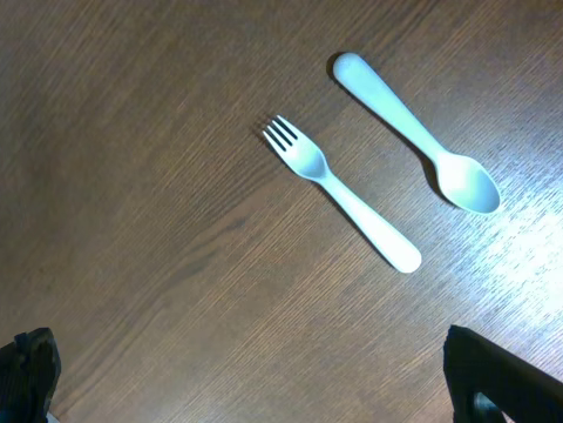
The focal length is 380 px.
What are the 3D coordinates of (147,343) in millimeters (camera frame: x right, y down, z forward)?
(-118, 116, 322)

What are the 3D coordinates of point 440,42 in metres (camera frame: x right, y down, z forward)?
(0.115, -0.123, 0.290)

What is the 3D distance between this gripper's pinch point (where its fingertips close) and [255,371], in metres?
0.26

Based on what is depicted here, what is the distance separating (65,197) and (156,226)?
0.08 meters

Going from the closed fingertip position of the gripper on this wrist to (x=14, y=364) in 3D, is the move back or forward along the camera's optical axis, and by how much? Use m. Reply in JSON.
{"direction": "back", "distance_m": 0.022}

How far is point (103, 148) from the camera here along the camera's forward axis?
0.29 meters

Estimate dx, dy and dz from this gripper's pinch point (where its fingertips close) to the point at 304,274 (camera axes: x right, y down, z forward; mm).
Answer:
(28, 17, 220)

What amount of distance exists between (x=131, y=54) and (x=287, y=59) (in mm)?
121

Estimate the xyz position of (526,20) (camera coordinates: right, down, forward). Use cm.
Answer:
(17.4, -13.7, 28.9)

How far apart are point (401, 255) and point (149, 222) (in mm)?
203

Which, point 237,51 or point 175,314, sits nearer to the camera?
point 237,51

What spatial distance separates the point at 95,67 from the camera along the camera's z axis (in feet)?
0.94

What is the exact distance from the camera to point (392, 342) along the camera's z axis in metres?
0.33

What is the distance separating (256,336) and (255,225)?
0.10m

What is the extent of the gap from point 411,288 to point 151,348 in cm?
22.5

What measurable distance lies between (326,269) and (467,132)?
0.15m

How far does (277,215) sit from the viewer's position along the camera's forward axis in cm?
30.7

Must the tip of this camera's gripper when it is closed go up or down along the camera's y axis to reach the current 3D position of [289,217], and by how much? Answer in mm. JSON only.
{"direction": "up", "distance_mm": 29}

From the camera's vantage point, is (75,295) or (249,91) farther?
(75,295)

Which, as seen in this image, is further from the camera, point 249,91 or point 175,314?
point 175,314

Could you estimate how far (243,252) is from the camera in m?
0.31

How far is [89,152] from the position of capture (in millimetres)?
295

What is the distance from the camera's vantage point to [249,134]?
0.30 m

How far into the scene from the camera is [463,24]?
289 mm

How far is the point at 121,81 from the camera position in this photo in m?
0.29
